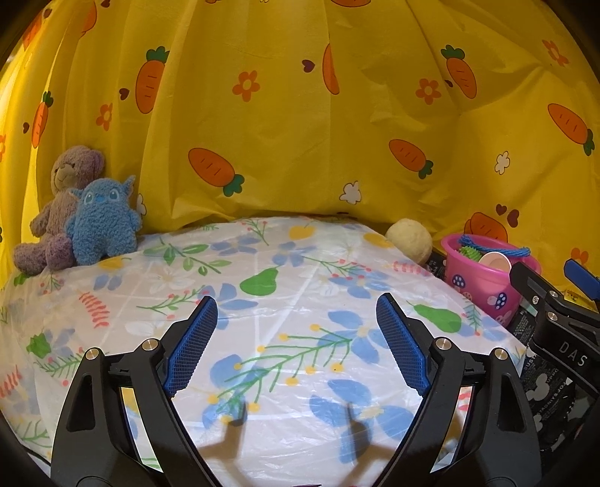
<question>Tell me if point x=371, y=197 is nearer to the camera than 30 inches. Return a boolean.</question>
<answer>True</answer>
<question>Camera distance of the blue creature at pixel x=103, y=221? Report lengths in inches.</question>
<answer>14 inches.</answer>
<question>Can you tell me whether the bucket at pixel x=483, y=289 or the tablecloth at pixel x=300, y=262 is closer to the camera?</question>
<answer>The bucket.</answer>
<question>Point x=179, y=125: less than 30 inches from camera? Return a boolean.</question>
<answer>True</answer>
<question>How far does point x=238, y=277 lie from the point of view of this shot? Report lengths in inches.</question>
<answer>15 inches.</answer>
